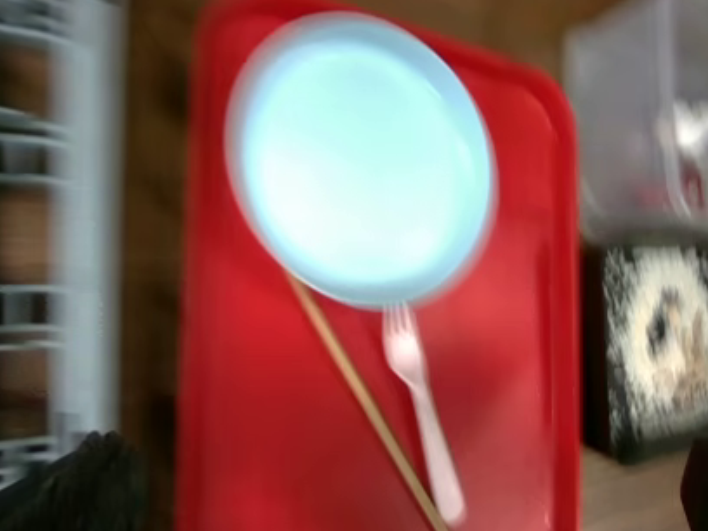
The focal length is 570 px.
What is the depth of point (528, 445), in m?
0.438
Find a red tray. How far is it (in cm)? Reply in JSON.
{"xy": [295, 498], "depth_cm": 33.7}
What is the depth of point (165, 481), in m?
0.299
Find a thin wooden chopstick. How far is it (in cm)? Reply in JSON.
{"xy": [356, 386], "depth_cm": 36.1}
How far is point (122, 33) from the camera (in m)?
0.304
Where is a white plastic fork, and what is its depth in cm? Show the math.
Pixel: (403, 349)
Edges: (392, 308), (451, 523)
Span in pixels = √((451 - 392)² + (523 - 308)²) = 223 px
True span ≈ 15.5 cm
Distance = focal length · true span / span in pixels = 570 · 15.5 / 223 = 39.6 cm
